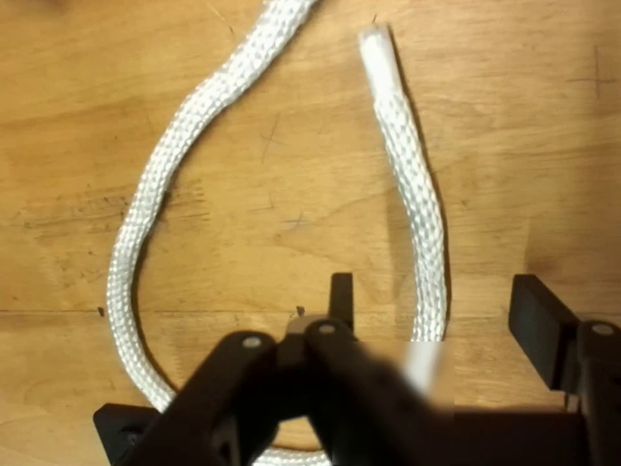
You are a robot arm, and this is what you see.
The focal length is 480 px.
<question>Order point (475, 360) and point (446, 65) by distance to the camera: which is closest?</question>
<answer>point (446, 65)</answer>
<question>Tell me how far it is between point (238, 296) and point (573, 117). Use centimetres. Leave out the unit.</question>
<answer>17.8</answer>
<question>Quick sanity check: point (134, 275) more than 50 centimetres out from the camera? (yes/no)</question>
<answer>no</answer>
